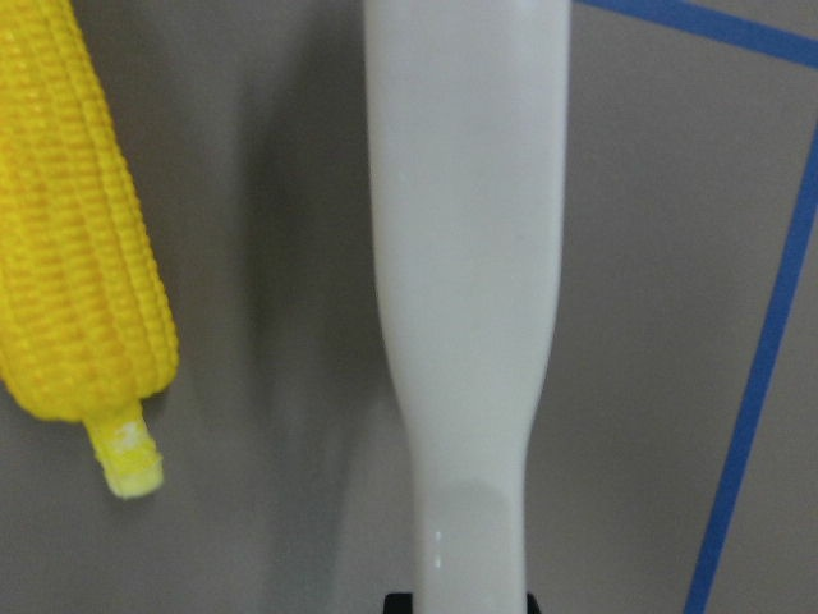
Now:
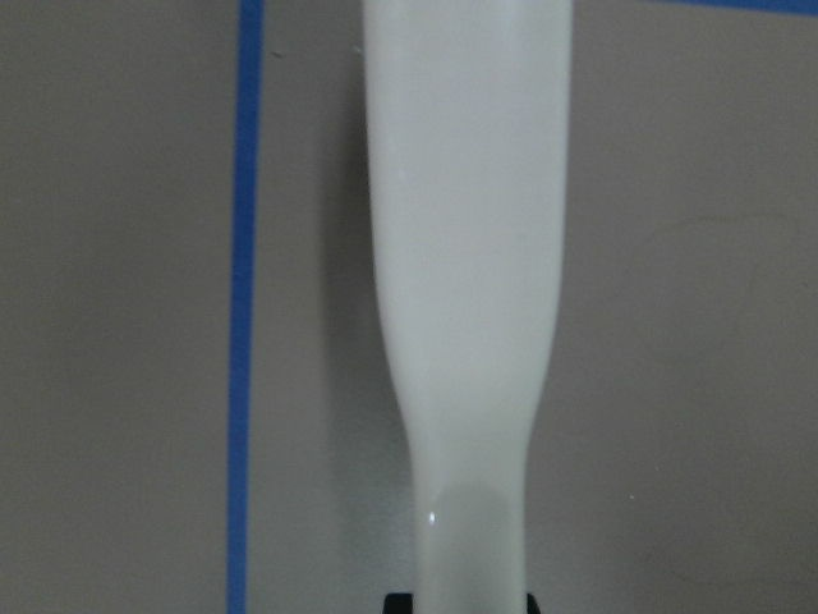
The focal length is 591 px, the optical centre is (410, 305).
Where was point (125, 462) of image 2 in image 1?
[583, 584]
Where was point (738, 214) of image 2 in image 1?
out of view
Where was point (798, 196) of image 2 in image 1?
out of view
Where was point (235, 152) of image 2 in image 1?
[790, 260]
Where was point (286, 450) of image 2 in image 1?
[751, 579]
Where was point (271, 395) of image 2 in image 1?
[753, 518]
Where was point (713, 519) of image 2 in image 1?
out of view
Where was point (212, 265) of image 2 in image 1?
[736, 373]
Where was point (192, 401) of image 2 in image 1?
[673, 519]
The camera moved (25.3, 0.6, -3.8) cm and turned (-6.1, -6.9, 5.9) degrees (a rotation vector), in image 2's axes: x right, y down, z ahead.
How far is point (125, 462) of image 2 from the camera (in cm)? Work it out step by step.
Match in image 1: (583, 584)
Lens distortion: small
Corrected for the turn = (583, 584) rotated by (6.1, 6.9, -5.9) degrees = (679, 499)
Parallax in x = 679 - 125 = 554 px
Pixels from centre = 679 - 410 = 269 px
Depth = (focal length × move right - pixels from centre × move ahead) / parallax = (591 × 25.3 - 269 × (-3.8)) / 554 = (14952.3 - (-1022.2)) / 554 = 15974.5 / 554 = 28.8 cm
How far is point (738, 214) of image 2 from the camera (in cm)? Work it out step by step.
Match in image 1: out of view, so can't triangulate
Depth ≈ 26.6 cm
